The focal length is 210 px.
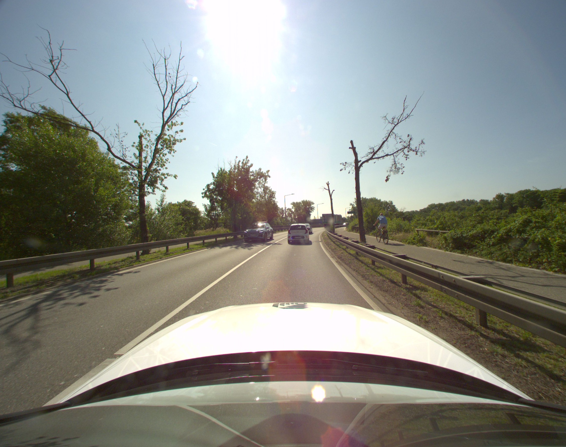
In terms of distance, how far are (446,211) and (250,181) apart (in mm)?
17009

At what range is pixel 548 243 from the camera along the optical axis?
199 inches

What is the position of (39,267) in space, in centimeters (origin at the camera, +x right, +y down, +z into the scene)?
(-629, 113, 539)

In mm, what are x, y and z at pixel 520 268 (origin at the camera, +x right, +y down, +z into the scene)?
(5930, 1167, 5391)

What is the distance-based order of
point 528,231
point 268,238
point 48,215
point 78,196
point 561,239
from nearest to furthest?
point 561,239 → point 528,231 → point 48,215 → point 78,196 → point 268,238

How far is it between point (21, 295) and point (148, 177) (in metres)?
6.96

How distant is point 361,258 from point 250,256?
4.86m

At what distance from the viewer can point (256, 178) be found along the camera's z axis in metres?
23.0

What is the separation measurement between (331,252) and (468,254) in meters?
5.12

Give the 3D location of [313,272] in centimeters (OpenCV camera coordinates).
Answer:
(82, 153, 652)

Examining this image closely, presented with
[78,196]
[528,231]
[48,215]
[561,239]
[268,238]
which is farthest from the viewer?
[268,238]

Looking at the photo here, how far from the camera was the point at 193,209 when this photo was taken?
28560 mm

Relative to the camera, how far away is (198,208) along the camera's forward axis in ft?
94.5

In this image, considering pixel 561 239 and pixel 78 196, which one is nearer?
pixel 561 239

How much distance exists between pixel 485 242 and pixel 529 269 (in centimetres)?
198

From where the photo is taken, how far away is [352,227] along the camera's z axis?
978 inches

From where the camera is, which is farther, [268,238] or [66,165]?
[268,238]

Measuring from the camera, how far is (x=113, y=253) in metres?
7.55

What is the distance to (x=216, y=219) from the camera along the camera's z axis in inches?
1678

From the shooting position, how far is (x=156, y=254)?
1034 cm

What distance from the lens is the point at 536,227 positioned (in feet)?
19.0

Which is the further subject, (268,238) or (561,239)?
(268,238)

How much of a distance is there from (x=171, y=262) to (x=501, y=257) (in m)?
11.2
